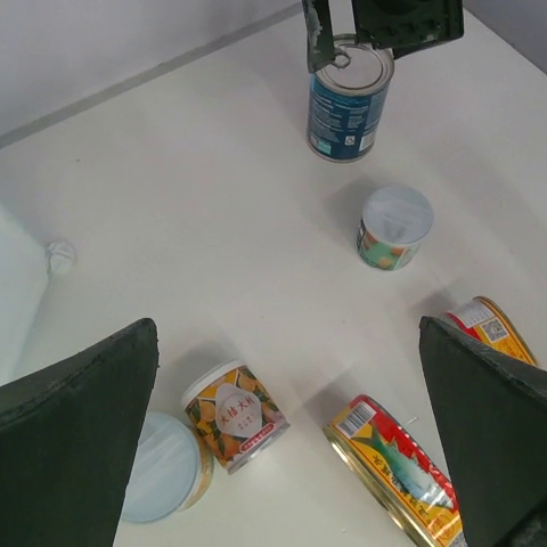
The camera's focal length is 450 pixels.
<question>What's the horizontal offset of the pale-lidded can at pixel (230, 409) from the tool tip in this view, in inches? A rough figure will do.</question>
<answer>2 left</answer>
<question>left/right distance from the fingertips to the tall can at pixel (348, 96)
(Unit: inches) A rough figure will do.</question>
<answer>2 right</answer>
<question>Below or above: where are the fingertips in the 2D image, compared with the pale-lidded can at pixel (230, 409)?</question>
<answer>above</answer>
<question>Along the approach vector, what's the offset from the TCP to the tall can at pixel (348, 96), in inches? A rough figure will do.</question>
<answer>13</answer>
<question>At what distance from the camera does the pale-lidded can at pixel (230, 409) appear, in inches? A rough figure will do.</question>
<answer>14</answer>
